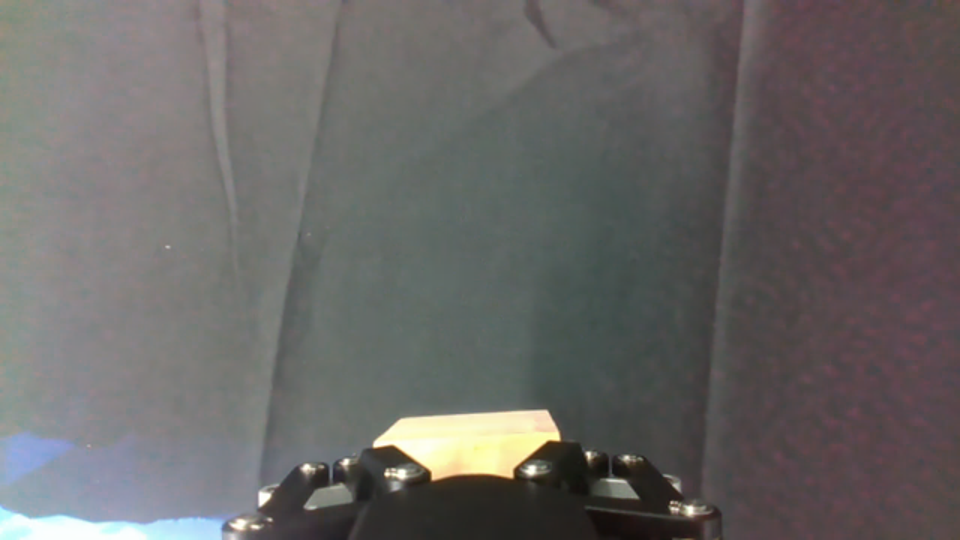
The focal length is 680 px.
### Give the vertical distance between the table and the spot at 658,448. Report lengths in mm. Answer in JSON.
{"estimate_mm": 0}

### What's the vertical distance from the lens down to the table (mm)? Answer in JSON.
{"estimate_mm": 337}

